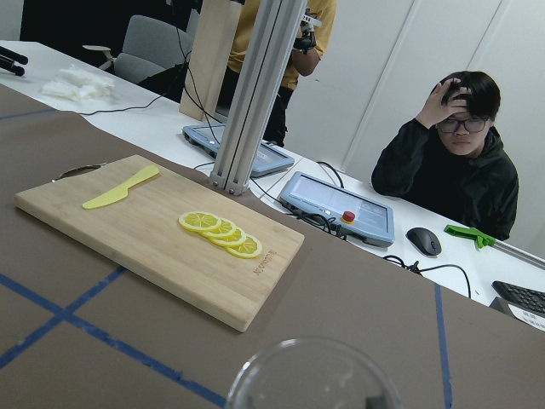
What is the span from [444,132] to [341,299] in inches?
35.85

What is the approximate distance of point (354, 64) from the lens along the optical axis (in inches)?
92.87

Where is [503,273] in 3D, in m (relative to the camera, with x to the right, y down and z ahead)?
(0.620, 0.189, 1.059)

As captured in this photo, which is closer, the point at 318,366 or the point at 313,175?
the point at 318,366

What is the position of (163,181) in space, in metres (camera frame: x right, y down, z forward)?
(-0.178, -0.034, 0.633)

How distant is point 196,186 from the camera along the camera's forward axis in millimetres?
659

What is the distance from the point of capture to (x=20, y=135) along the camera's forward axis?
0.654m

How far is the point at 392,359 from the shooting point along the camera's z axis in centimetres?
47.3

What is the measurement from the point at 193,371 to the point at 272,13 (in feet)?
1.610

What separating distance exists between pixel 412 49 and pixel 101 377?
2367mm

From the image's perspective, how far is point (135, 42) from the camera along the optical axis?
7.907 ft

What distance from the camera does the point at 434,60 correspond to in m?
2.240

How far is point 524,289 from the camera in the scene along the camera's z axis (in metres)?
0.965

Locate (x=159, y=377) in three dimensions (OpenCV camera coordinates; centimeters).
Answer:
(-10.2, 15.7, 35.2)

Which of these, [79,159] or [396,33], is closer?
[79,159]

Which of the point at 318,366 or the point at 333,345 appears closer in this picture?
the point at 318,366

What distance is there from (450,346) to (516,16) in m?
2.202

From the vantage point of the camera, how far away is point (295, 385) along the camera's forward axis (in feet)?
1.280

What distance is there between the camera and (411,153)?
1224 millimetres

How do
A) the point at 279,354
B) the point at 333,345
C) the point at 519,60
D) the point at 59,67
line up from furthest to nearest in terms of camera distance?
the point at 519,60 → the point at 59,67 → the point at 333,345 → the point at 279,354

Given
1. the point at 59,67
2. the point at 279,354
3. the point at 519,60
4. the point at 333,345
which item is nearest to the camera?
the point at 279,354

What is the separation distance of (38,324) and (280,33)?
1.593 ft

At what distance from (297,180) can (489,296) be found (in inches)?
21.48
